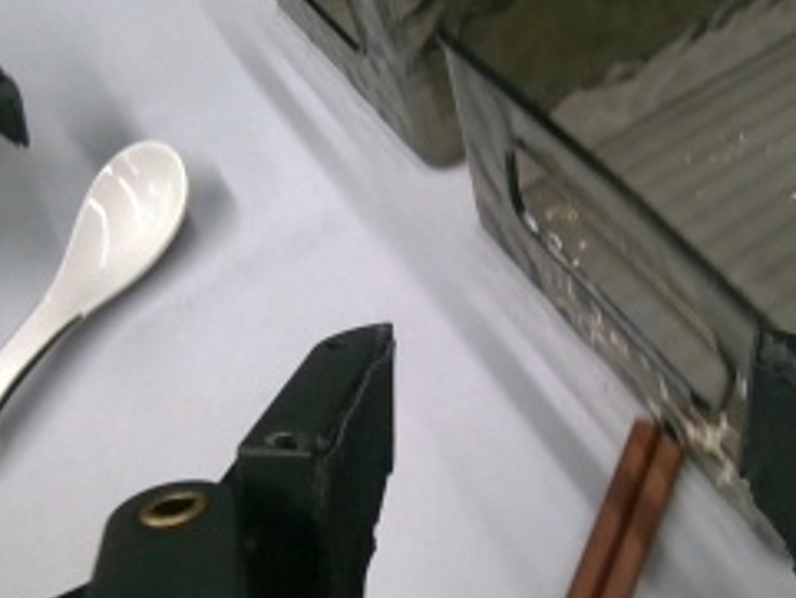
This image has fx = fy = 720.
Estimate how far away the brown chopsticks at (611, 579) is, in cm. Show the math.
Physical span ≈ 1.4 cm
Endpoints: (579, 567), (635, 588)
Apparent span = √((635 − 579)² + (588 − 567)²) = 60 px
Distance = focal length × physical span ÷ apparent span = 720 × 1.4 ÷ 60 = 16.8 cm
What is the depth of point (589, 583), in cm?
17.2
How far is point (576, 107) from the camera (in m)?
0.247
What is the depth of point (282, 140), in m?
0.286
